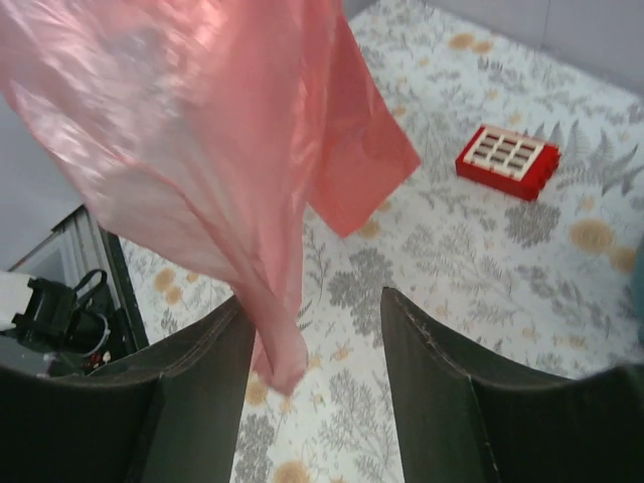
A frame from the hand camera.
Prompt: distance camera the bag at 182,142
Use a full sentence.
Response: Relative to the camera, the bag at 182,142 sits at a depth of 14.4 cm.

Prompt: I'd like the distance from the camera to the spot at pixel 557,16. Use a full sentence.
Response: In this image, the depth of the spot at pixel 557,16 is roughly 51.4 cm.

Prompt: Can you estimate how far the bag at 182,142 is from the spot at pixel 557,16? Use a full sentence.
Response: From the spot at pixel 557,16 to the bag at 182,142 it is 58.1 cm.

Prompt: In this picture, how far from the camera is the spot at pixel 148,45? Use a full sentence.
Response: Relative to the camera, the spot at pixel 148,45 sits at a depth of 14.5 cm.

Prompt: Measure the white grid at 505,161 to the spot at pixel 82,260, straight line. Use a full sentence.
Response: The segment joining the white grid at 505,161 and the spot at pixel 82,260 has a length of 72.2 cm.

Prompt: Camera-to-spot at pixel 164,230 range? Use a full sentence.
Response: The camera sees the spot at pixel 164,230 at a depth of 14.0 cm.

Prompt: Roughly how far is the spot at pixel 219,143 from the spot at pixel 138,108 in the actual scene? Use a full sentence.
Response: In the real scene, the spot at pixel 219,143 and the spot at pixel 138,108 are separated by 3.1 cm, point to point.

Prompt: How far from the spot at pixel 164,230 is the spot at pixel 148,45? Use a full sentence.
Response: The straight-line distance between the spot at pixel 148,45 and the spot at pixel 164,230 is 7.0 cm.

